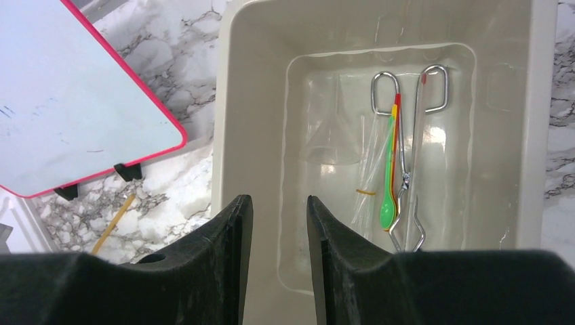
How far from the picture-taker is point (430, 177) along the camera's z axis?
30.3 cm

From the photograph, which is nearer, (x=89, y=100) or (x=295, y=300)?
(x=295, y=300)

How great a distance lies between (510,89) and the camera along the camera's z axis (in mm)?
179

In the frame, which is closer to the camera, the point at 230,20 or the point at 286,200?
the point at 230,20

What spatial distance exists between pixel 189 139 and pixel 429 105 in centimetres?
31.4

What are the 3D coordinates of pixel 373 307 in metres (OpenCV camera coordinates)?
(0.012, 0.020, 0.042)

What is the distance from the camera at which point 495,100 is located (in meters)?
0.205

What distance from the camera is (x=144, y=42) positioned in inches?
17.93

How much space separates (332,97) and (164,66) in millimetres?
267

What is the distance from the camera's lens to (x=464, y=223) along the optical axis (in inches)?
10.33

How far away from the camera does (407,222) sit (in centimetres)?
31.0

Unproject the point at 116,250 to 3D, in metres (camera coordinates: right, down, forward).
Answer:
(-0.285, 0.143, 0.482)

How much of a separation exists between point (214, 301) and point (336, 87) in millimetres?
303

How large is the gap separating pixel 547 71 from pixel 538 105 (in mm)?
18

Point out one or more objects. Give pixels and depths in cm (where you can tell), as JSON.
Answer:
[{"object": "bin", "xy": [231, 101], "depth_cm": 23.5}, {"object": "green spoon", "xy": [388, 204], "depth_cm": 31.0}, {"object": "clear funnel", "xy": [332, 142]}]

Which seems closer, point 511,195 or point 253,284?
point 511,195

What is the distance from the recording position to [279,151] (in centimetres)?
31.8

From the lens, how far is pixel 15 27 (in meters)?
0.291
